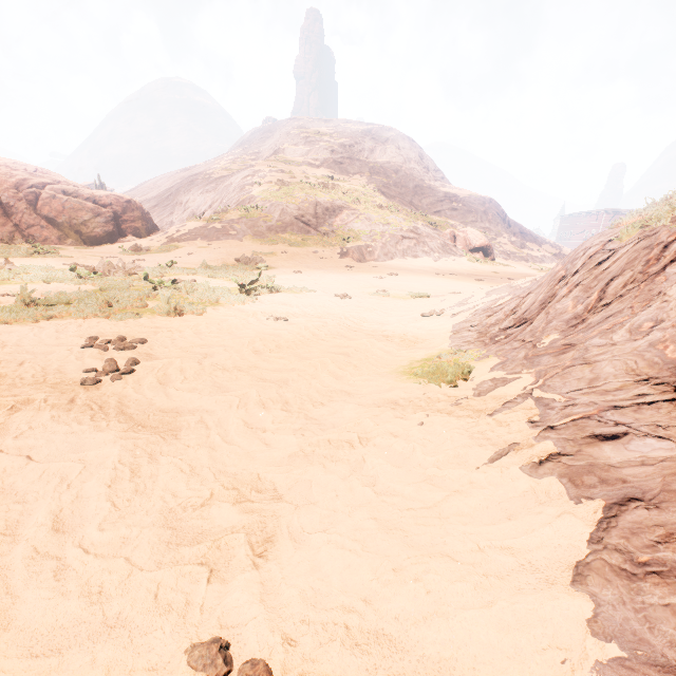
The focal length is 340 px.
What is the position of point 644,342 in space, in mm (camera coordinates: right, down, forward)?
(2442, 38, 2689)

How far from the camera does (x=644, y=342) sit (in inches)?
106

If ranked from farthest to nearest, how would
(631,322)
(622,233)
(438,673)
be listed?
(622,233)
(631,322)
(438,673)

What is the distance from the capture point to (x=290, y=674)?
3.95 ft

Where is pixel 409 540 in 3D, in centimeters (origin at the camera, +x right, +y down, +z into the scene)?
(35, 100, 167)

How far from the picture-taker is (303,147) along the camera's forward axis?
177 ft

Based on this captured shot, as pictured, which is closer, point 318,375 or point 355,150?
point 318,375

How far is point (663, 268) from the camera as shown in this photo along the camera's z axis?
3188 mm

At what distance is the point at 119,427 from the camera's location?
9.43 ft

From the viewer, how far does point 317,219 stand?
2608 cm

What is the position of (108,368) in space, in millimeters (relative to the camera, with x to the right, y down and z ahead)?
(-2686, 352, 3951)

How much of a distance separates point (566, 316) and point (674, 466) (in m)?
2.65

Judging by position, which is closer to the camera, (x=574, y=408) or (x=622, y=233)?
(x=574, y=408)

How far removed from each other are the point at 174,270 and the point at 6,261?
4502 mm

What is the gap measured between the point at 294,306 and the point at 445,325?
376 centimetres

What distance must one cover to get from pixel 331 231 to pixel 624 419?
78.7 ft

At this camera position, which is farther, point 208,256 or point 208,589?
point 208,256

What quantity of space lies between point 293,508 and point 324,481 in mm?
282

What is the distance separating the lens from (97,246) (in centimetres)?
2023

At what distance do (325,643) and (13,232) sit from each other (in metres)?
26.8

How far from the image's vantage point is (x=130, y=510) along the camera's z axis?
2.07m

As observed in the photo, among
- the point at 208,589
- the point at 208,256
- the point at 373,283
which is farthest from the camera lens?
the point at 208,256

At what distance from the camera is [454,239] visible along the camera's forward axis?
32594mm
